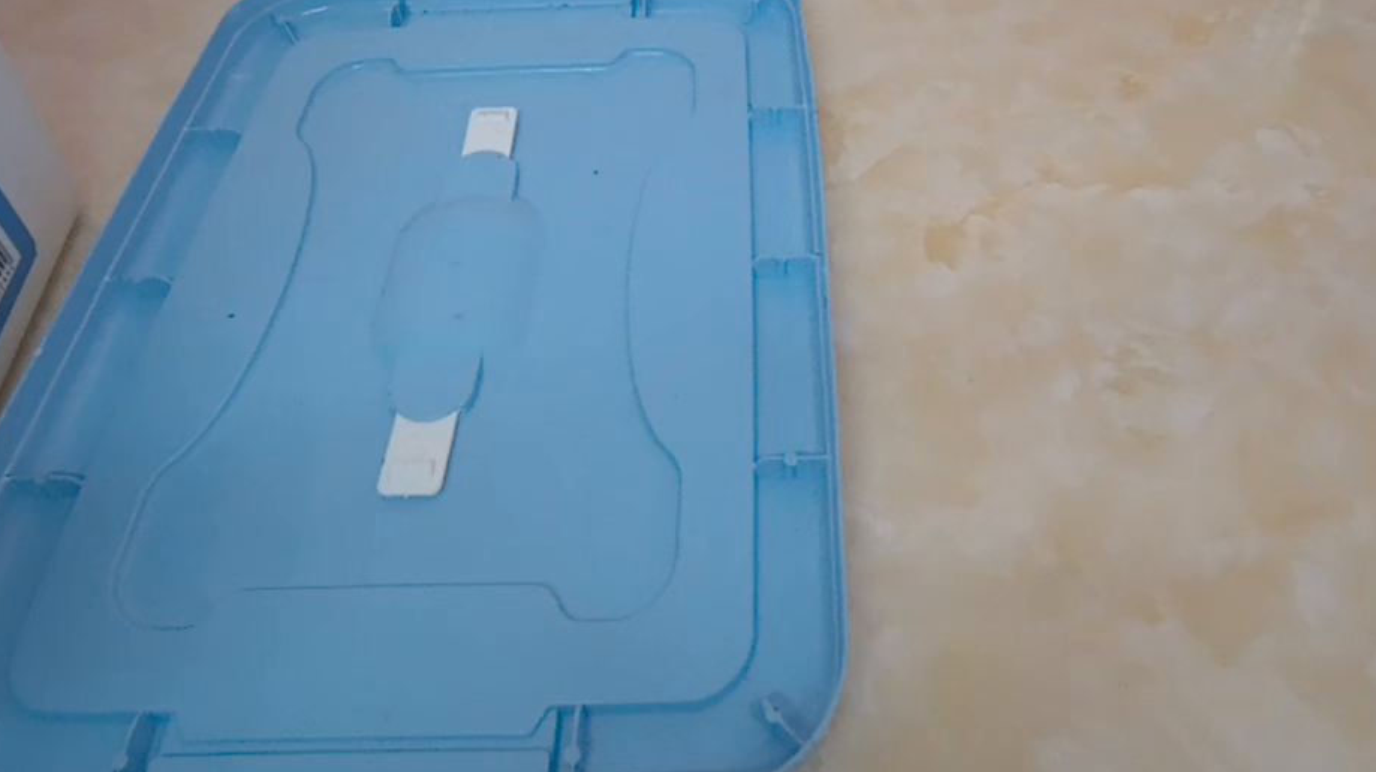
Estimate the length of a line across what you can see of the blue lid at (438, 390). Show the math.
Physical size ~ 24.9 cm
Edges: (8, 406), (831, 376)
Apparent size = sqrt((831 - 8)**2 + (406 - 376)**2) = 824 px
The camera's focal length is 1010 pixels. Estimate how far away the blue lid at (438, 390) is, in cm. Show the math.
Depth = focal length * physical size / apparent size = 1010 * 24.9 / 824 = 30.5 cm
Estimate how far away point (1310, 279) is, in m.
0.331
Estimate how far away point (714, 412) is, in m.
0.302
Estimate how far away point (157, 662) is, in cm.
26.2
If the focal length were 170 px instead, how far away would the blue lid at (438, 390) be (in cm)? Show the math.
Depth = focal length * physical size / apparent size = 170 * 24.9 / 824 = 5.1 cm
